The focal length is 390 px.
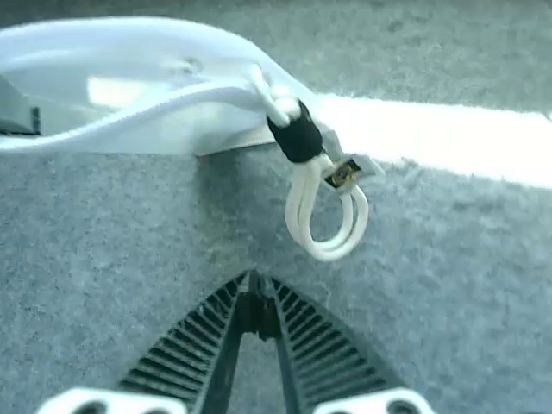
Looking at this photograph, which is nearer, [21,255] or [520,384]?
[520,384]

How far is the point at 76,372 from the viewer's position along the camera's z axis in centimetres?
30.3

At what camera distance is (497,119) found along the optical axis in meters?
0.275

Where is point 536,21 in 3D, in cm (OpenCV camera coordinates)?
(19.0, -14.1, 29.3)

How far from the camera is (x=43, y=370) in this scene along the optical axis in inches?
12.29

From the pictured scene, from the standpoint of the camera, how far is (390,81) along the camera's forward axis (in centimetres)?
31.1

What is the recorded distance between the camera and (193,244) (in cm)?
31.1

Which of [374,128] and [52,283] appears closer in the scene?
[374,128]

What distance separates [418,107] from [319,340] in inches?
9.67

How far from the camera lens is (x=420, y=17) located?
32.4cm

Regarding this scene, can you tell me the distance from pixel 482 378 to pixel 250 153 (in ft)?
0.743

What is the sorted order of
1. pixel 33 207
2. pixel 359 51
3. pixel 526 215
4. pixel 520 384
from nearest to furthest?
1. pixel 520 384
2. pixel 526 215
3. pixel 359 51
4. pixel 33 207

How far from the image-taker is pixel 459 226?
25.8cm

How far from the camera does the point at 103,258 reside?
331 mm

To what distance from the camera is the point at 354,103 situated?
12.32 inches

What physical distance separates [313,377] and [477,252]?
202 millimetres

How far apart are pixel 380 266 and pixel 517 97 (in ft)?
0.510

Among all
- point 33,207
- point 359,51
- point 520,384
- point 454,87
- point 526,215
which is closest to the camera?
point 520,384

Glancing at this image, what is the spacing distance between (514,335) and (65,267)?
1.128 ft

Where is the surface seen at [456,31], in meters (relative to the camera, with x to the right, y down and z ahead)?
(0.136, -0.140, 0.309)

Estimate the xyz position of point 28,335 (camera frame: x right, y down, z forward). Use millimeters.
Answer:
(-217, 107, 327)

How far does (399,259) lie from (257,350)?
0.116 meters

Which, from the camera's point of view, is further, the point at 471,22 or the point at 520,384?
the point at 471,22
